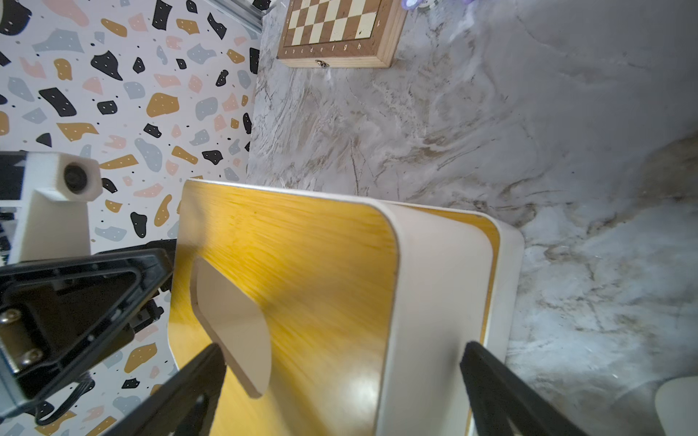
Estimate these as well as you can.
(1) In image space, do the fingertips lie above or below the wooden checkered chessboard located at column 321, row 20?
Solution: The fingertips appear below the wooden checkered chessboard located at column 321, row 20 in the picture.
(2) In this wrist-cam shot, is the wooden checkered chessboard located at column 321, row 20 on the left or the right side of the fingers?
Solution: Confirmed: left.
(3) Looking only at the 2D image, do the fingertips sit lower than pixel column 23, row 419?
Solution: No.
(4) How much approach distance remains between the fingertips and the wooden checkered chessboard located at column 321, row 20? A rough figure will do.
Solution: Close to 14 inches.
